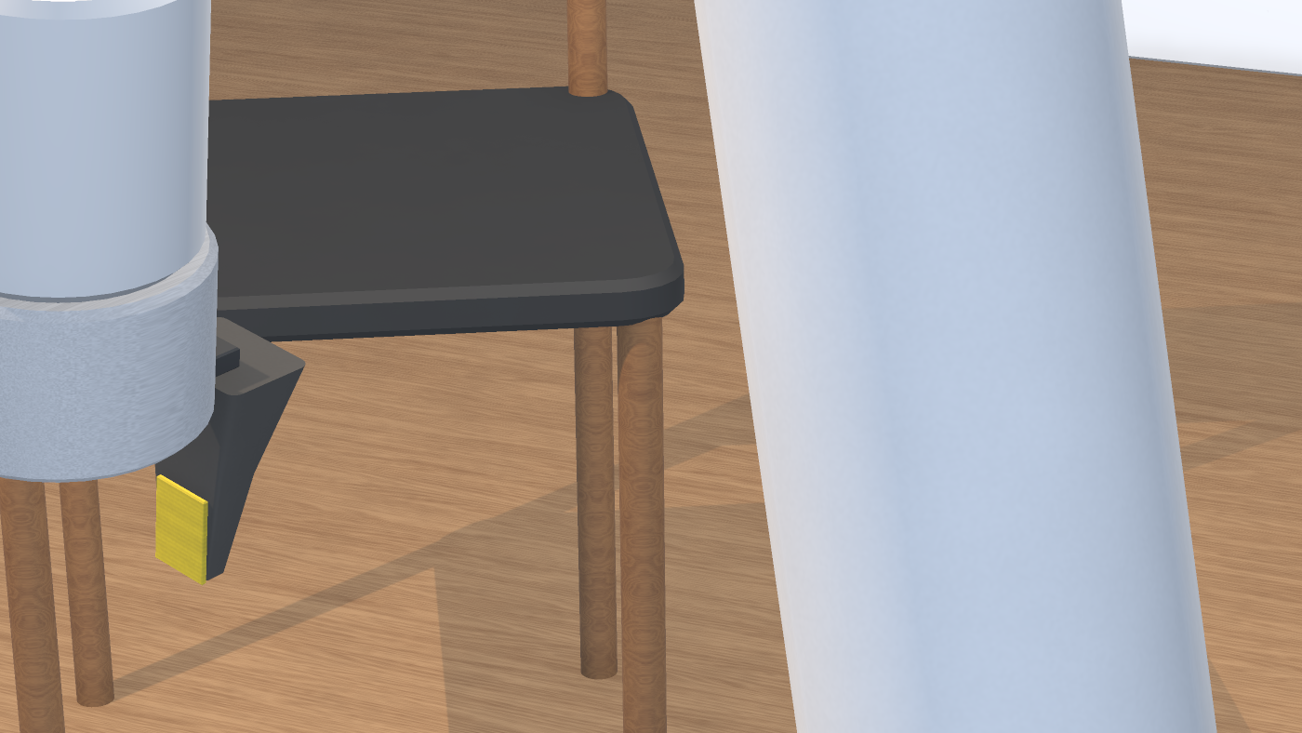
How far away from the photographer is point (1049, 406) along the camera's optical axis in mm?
354

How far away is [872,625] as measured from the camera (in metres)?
0.360

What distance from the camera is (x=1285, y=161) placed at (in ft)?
12.120

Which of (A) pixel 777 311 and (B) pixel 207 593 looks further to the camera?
(B) pixel 207 593

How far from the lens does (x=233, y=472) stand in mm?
847

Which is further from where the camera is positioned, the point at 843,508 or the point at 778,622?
the point at 778,622

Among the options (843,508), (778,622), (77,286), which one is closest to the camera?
(843,508)

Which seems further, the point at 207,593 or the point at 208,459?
the point at 207,593

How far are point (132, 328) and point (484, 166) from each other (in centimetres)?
146.8

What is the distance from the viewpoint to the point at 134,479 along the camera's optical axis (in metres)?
2.905

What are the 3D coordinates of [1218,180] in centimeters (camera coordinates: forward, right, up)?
(363.4, 61.6, 20.1)

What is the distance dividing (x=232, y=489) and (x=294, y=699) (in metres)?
1.685

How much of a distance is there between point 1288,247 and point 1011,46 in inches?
123.60

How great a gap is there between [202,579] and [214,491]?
2.7cm

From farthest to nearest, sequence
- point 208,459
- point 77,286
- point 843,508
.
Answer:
point 208,459 > point 77,286 > point 843,508

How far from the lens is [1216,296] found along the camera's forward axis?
329.9 centimetres

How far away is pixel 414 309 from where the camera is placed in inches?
78.92

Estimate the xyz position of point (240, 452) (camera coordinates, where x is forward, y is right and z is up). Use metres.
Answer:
(0.845, -0.104, -0.022)

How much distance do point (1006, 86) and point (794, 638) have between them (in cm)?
6.6

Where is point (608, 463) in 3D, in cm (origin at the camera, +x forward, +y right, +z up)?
(247.8, -3.1, -7.2)

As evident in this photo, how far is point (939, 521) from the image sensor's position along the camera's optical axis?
35.5 cm

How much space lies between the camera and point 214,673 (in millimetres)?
2554
